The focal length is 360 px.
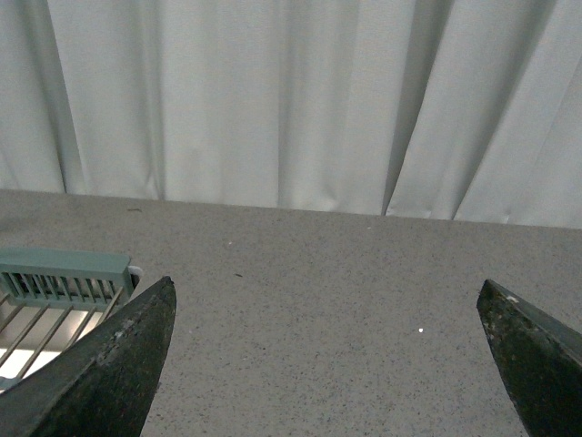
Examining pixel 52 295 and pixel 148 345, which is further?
pixel 52 295

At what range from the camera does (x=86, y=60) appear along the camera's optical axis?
51.7cm

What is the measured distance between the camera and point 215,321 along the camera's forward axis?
1.415ft

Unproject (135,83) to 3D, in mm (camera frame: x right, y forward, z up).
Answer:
(-237, 550, 214)

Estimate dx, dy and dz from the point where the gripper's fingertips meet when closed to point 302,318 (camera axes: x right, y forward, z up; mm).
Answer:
(6, 343, -94)

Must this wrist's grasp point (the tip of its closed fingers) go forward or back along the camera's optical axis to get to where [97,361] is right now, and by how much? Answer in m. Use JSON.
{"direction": "back", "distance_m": 0.035}

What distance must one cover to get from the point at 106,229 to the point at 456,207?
23.29 inches

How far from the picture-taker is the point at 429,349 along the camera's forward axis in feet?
1.38

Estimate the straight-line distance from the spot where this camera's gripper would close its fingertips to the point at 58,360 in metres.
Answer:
0.06

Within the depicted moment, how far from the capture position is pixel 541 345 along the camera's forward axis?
76mm

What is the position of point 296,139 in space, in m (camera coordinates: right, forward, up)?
(0.009, 0.585, 0.135)

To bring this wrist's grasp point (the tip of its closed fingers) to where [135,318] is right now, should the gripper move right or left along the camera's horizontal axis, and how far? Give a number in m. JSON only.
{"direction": "left", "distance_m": 0.043}

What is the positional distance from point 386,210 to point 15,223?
61.2 centimetres

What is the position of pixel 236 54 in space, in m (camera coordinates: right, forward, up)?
(-0.075, 0.508, 0.238)

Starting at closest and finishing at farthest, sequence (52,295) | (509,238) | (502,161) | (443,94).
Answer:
(52,295) < (443,94) < (502,161) < (509,238)

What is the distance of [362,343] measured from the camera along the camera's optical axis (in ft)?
1.37

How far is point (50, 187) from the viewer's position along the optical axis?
64.3cm

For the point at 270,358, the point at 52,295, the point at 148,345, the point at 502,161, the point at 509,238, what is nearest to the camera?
the point at 148,345

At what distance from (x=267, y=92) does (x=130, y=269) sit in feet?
1.04

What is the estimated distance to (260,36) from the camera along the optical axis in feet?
1.62

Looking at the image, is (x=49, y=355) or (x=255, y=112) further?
(x=255, y=112)

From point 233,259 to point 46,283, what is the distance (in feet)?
0.81

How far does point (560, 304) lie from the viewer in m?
0.50

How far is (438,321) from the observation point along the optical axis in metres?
0.46

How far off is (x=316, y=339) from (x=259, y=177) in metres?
0.30

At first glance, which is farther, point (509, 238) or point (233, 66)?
point (509, 238)

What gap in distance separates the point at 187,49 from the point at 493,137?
0.47 m
